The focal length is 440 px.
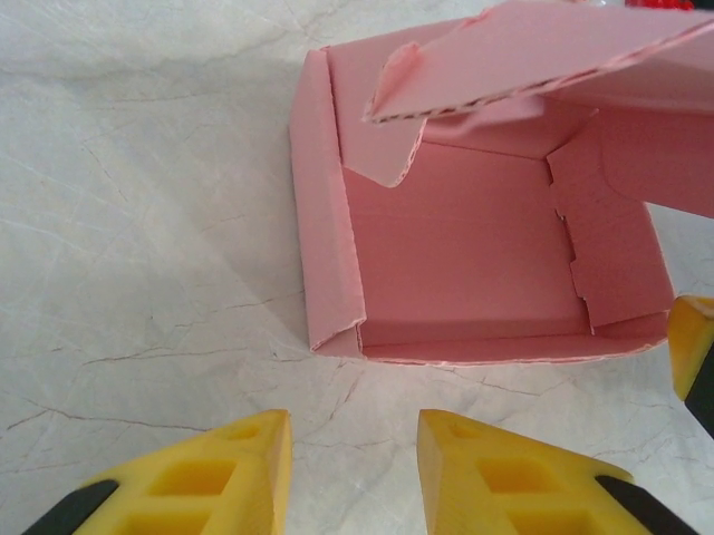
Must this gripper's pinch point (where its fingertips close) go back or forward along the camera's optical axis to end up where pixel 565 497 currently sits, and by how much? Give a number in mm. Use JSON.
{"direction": "back", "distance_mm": 34}

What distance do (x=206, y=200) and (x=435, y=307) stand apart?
102 mm

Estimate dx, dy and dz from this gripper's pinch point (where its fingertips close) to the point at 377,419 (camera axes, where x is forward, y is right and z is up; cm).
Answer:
(6.8, 0.9, -2.0)

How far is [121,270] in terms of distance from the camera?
14.5 cm

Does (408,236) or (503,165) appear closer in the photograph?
(408,236)

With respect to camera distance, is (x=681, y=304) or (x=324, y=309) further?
(x=681, y=304)

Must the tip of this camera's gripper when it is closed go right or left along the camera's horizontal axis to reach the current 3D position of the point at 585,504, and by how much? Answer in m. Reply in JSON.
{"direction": "right", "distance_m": 0.030}

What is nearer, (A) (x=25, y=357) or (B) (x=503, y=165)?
(A) (x=25, y=357)

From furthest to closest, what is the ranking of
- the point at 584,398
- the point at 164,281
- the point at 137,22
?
the point at 584,398
the point at 137,22
the point at 164,281

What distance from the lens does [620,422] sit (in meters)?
0.205

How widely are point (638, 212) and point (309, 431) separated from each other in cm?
17.3

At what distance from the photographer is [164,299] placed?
14.7cm

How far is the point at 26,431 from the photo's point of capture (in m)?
0.122

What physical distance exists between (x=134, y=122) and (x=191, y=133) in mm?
20

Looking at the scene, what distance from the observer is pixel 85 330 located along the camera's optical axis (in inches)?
5.33

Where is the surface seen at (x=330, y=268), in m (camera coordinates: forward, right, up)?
(0.136, -0.006, 0.000)

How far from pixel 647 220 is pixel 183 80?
210mm

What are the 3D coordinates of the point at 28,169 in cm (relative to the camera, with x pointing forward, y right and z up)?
(14.5, -10.8, 3.3)

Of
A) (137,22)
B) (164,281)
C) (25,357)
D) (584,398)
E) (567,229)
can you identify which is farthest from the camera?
(567,229)

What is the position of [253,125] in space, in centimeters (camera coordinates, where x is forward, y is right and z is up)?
(18.3, -4.1, 6.0)

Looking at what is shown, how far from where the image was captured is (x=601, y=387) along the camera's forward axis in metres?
0.208

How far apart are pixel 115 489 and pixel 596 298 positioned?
216 millimetres

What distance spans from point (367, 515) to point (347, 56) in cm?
15.4

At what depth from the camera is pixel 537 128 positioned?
0.705 feet

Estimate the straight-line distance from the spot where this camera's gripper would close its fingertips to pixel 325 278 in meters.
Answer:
0.059

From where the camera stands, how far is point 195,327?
148 millimetres

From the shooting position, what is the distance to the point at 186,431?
137 mm
